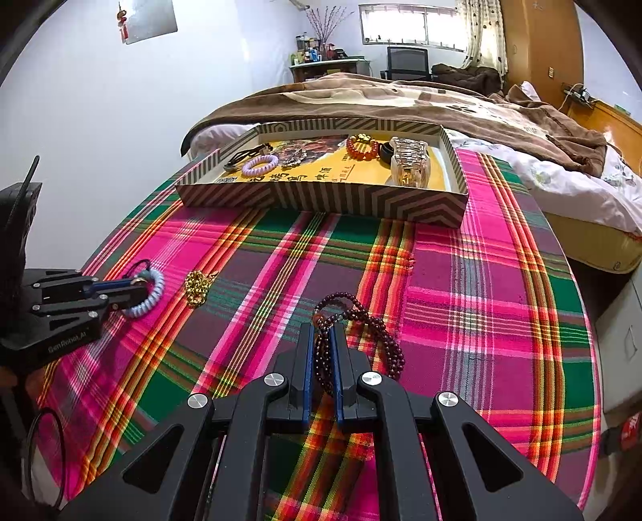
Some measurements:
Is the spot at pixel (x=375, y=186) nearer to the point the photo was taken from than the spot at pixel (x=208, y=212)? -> Yes
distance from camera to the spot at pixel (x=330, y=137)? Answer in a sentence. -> That's 376mm.
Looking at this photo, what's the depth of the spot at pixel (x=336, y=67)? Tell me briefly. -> 1933mm, roughly.
